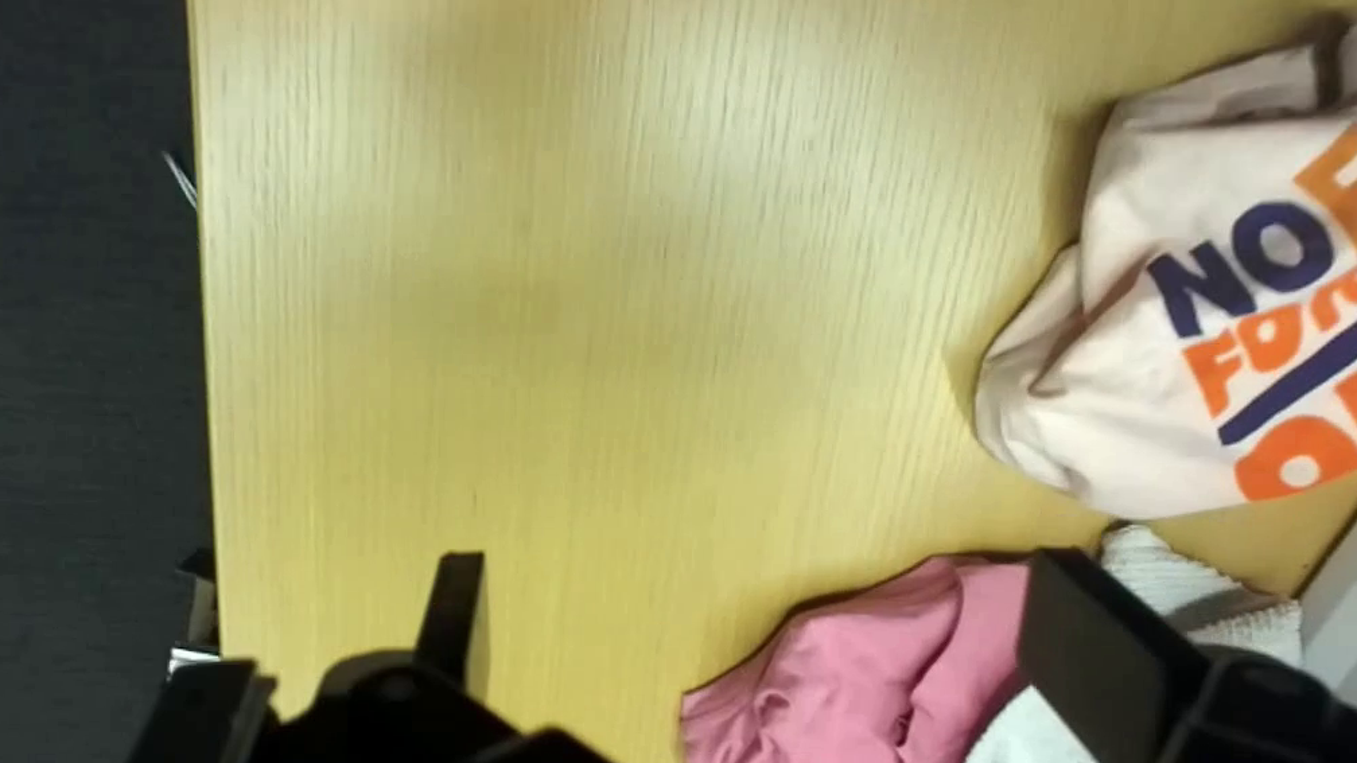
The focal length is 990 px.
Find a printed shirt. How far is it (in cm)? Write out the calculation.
Pixel: (1243, 323)
Endpoints: (1208, 69), (1208, 510)
Size in pixels = 510 - 69 = 441 px
Actual size ~ 19.0 cm
Depth = focal length * actual size / size in pixels = 990 * 19.0 / 441 = 42.7 cm
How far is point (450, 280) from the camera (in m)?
0.430
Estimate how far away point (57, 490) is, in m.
1.368
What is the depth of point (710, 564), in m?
0.491
